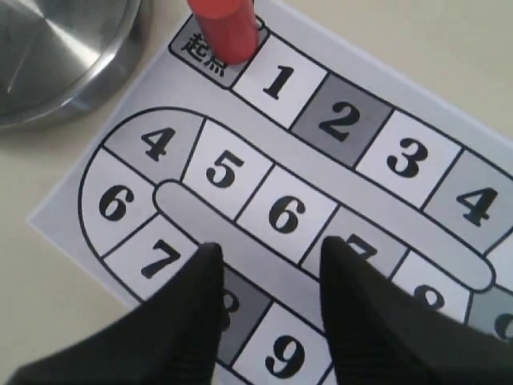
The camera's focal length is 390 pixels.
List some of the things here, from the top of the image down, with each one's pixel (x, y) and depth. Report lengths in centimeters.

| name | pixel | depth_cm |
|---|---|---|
| red cylinder | [229, 27] | 21.5 |
| silver metal bowl | [60, 60] | 27.0 |
| white paper game board | [297, 144] | 24.6 |

